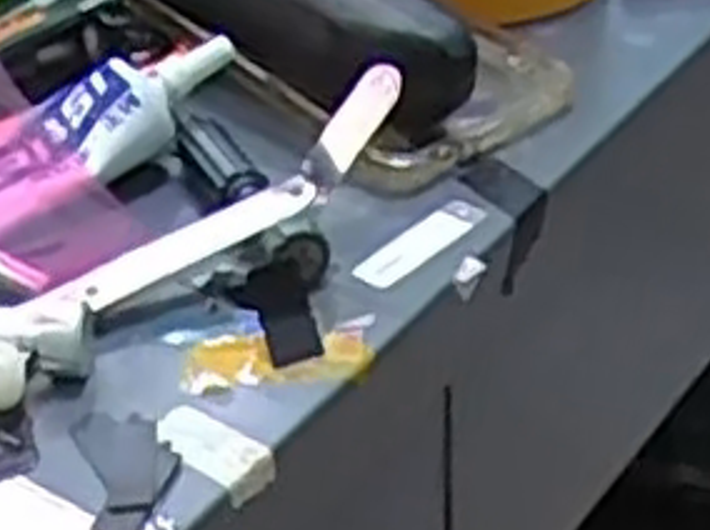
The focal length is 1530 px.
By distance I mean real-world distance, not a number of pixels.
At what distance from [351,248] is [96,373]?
0.078 metres

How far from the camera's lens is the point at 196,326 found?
0.387 metres

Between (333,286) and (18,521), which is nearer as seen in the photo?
(18,521)

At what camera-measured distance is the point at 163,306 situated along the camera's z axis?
390mm

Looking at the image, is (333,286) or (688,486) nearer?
(333,286)

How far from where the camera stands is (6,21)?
0.474m

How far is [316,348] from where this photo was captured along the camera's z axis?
1.210 feet

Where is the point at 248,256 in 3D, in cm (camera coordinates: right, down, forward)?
(-2.7, -0.2, 39.4)

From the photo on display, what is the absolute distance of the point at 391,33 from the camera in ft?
1.429

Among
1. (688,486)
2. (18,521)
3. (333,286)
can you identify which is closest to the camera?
(18,521)

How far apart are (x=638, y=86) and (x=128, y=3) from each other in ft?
0.545

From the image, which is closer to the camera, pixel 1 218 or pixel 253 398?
pixel 253 398

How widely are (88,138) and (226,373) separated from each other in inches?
3.84

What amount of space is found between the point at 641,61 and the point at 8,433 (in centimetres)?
25.2

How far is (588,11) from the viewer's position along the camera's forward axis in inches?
19.83

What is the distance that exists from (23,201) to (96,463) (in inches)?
4.19

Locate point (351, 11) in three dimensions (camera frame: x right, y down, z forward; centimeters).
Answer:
(-0.1, -7.3, 44.2)

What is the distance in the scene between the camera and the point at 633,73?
0.494 metres

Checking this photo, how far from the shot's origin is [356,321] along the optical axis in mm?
385

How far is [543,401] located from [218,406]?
31.6 centimetres

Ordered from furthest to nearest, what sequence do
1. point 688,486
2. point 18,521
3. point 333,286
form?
point 688,486
point 333,286
point 18,521

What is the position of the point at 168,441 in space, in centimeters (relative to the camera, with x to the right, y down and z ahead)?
(-4.2, 4.0, 34.8)

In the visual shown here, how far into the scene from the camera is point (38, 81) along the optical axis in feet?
1.570
